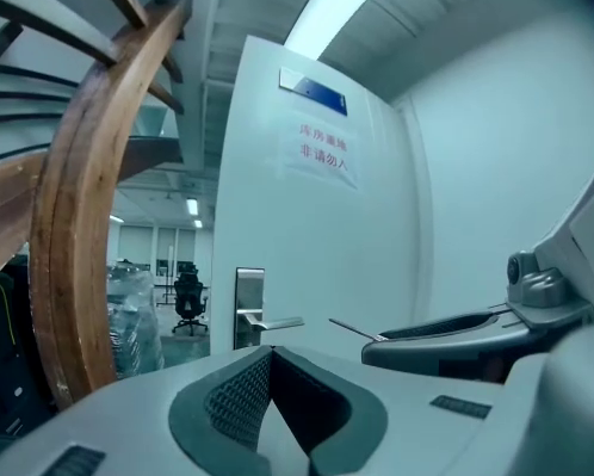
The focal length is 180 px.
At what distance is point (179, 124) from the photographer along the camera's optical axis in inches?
49.66

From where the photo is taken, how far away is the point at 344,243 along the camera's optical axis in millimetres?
556

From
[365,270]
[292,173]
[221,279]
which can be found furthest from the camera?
[365,270]

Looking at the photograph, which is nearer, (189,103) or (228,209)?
(228,209)

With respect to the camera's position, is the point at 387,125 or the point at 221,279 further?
the point at 387,125

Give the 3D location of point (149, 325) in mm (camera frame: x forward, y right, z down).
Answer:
(800, -894, 521)

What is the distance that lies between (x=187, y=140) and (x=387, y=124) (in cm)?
170.6

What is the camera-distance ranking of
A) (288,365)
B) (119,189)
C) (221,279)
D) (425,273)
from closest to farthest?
(288,365), (221,279), (425,273), (119,189)

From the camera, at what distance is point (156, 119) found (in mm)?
2198

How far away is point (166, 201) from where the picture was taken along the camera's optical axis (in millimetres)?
2787

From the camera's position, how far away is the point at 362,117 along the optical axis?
679 mm

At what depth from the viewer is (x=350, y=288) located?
0.56 m

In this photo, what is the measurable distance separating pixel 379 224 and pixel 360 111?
1.576ft

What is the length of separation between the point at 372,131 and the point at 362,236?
463 mm

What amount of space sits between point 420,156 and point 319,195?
67.3 centimetres

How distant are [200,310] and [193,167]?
230.9 centimetres

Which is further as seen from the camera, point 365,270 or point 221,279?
point 365,270

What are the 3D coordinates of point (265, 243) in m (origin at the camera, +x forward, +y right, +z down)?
(0.432, -0.076, 0.014)

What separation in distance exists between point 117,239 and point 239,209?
4002 millimetres

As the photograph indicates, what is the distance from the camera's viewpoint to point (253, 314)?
0.39 m

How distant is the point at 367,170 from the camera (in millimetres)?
649

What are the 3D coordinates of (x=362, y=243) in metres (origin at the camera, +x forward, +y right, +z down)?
(0.595, 0.216, 0.017)

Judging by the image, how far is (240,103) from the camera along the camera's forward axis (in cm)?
43.4
